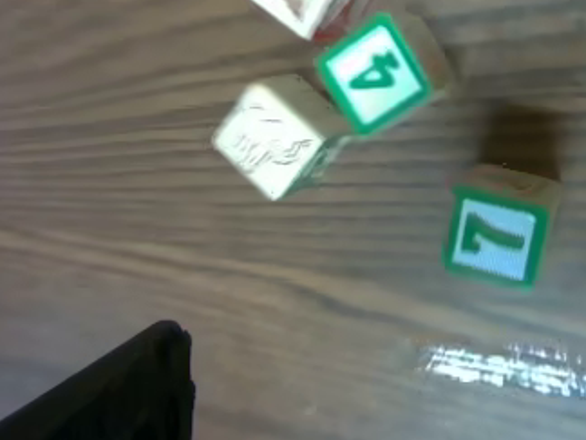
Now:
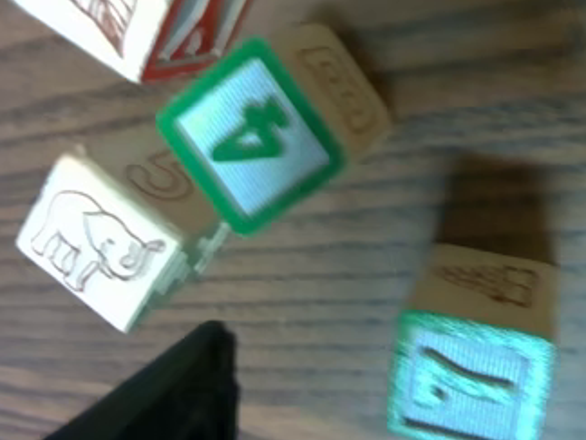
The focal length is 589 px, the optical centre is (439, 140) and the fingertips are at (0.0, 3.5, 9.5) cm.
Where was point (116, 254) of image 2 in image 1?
[280, 148]
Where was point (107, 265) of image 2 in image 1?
[272, 155]
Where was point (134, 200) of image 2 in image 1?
[296, 113]
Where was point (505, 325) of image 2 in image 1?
[521, 201]
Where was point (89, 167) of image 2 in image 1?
[268, 91]
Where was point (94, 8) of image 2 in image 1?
out of view
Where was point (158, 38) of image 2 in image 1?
[324, 13]
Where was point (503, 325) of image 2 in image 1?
[520, 201]
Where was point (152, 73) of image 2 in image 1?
[316, 35]
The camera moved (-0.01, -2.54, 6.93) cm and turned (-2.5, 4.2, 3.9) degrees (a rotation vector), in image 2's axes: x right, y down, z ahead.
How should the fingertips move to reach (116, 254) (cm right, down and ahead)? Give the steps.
In image 1: (280, 148)
Lens distortion: small
Corrected for the turn = (280, 148) rotated by (2.5, -4.2, -3.9) degrees = (233, 135)
Shift in y = 135 - 254 = -119 px
Pixels from centre = 135 - 140 = -5 px
Depth = (focal length × move down - pixels from centre × move ahead) / shift = (589 × (-2.54) - (-5) × 6.93) / (-119) = (-1496.06 - (-34.65)) / (-119) = -1461.41 / (-119) = 12.3 cm
Right of the camera = (x - centre x) × depth / focal length = (116 - 439) × 12.3 / 589 = -6.7 cm
Down from the camera = (y - centre y) × depth / focal length = (254 - 140) × 12.3 / 589 = 2.4 cm
From the fingertips = (right, down, depth) - fingertips = (-6.7, 2.4, 12.3) - (0.0, 3.5, 9.5) = (-6.7, -1.1, 2.8) cm
Between the fingers? no
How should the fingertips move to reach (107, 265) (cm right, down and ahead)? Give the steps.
In image 1: (272, 155)
Lens distortion: small
Corrected for the turn = (272, 155) rotated by (2.5, -4.2, -3.9) degrees = (225, 142)
Shift in y = 142 - 265 = -123 px
Pixels from centre = 142 - 140 = 2 px
Depth = (focal length × move down - pixels from centre × move ahead) / shift = (589 × (-2.54) - 2 × 6.93) / (-123) = (-1496.06 - 13.86) / (-123) = -1509.92 / (-123) = 12.3 cm
Right of the camera = (x - centre x) × depth / focal length = (107 - 439) × 12.3 / 589 = -6.9 cm
Down from the camera = (y - centre y) × depth / focal length = (265 - 140) × 12.3 / 589 = 2.6 cm
From the fingertips = (right, down, depth) - fingertips = (-6.9, 2.6, 12.3) - (0.0, 3.5, 9.5) = (-6.9, -0.9, 2.8) cm
Between the fingers? no
